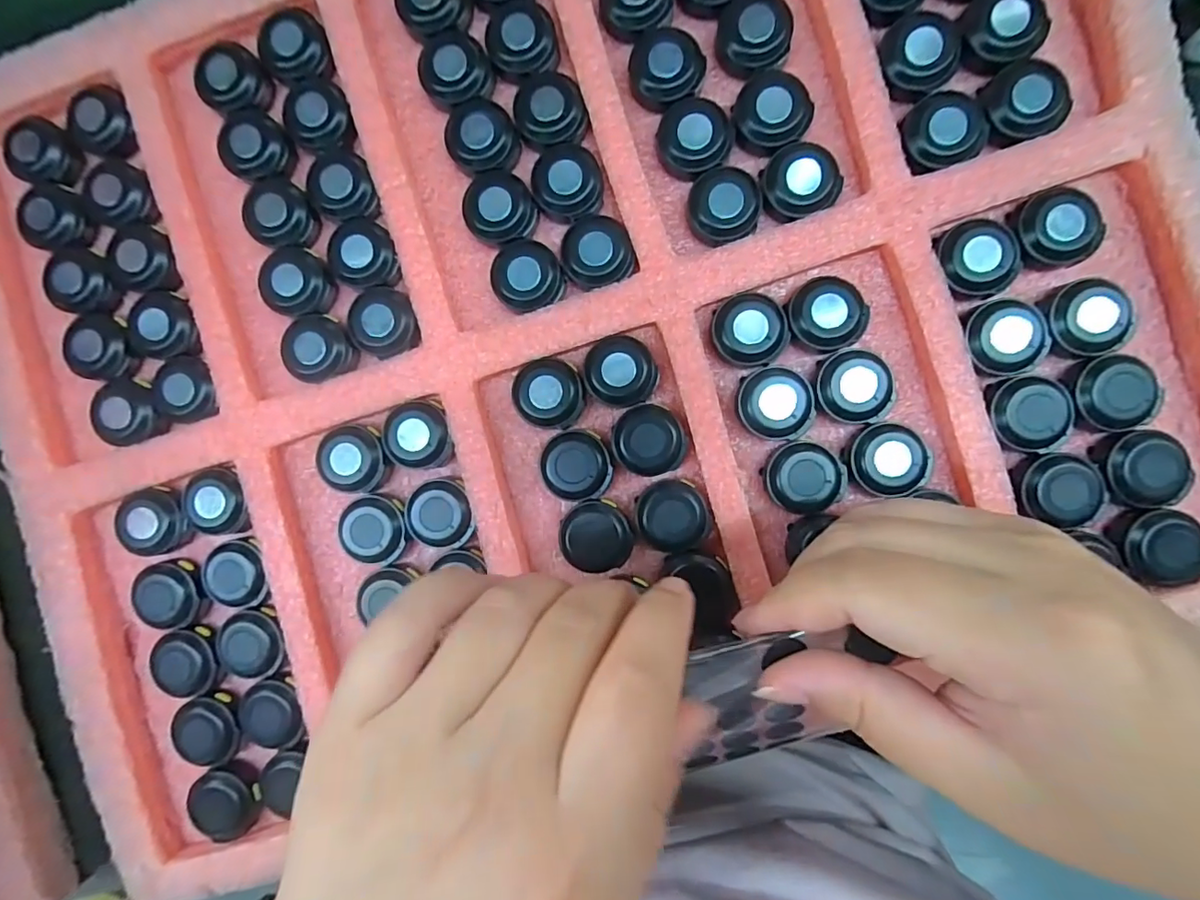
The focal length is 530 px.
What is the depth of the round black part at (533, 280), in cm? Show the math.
Edge pixels: (490, 277), (565, 277)
Real size ≈ 3.2 cm
Size in pixels = 565 − 490 = 75 px
Depth = focal length × real size ÷ size in pixels = 530 × 3.2 ÷ 75 = 22.6 cm
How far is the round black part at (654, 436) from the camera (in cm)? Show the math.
Edge pixels: (611, 440), (687, 440)
Real size ≈ 3.2 cm
Size in pixels = 687 − 611 = 76 px
Depth = focal length × real size ÷ size in pixels = 530 × 3.2 ÷ 76 = 22.3 cm
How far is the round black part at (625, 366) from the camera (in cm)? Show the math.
Edge pixels: (583, 371), (659, 371)
Real size ≈ 3.1 cm
Size in pixels = 659 − 583 = 76 px
Depth = focal length × real size ÷ size in pixels = 530 × 3.1 ÷ 76 = 21.6 cm
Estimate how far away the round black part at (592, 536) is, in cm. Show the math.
Edge pixels: (558, 536), (634, 536)
Real size ≈ 3.2 cm
Size in pixels = 634 − 558 = 76 px
Depth = focal length × real size ÷ size in pixels = 530 × 3.2 ÷ 76 = 22.3 cm
